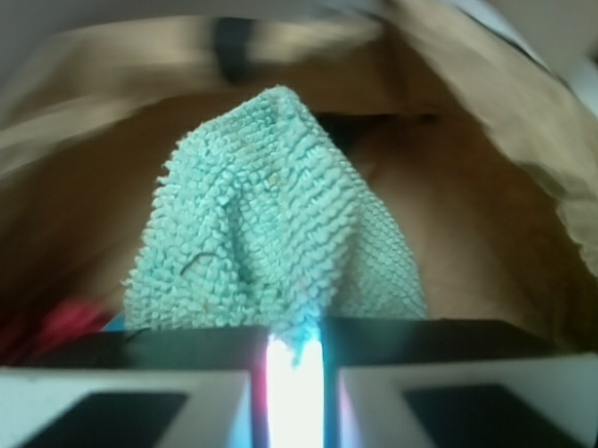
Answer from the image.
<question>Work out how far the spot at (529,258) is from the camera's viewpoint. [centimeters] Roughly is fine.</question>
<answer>15 centimetres</answer>
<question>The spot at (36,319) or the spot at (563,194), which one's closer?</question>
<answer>the spot at (563,194)</answer>
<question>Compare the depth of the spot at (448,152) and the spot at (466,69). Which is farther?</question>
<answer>the spot at (448,152)</answer>
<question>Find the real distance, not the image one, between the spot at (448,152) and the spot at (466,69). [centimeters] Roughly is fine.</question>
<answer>11 centimetres</answer>
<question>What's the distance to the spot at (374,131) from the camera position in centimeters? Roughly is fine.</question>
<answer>17 centimetres</answer>
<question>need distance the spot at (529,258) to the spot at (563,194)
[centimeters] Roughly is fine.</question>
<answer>11 centimetres</answer>
